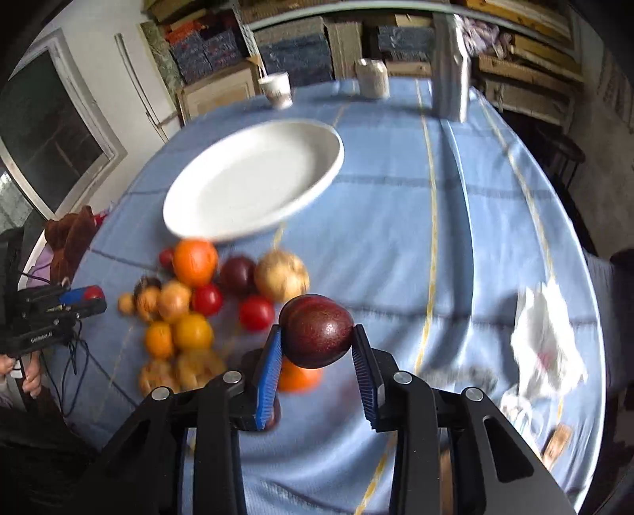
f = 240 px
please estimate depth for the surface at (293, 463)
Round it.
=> Approximately 13 cm.
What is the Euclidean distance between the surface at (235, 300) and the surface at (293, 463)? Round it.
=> Straight line: 15 cm.
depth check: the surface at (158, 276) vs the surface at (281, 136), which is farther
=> The surface at (281, 136), it's more distant.
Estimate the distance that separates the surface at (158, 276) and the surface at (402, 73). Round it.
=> Best guess: 138 cm.
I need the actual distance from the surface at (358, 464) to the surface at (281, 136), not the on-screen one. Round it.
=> It comes to 43 cm.
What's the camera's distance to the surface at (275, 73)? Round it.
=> Depth: 107 cm.
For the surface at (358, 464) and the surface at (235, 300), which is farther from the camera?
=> That's the surface at (235, 300).
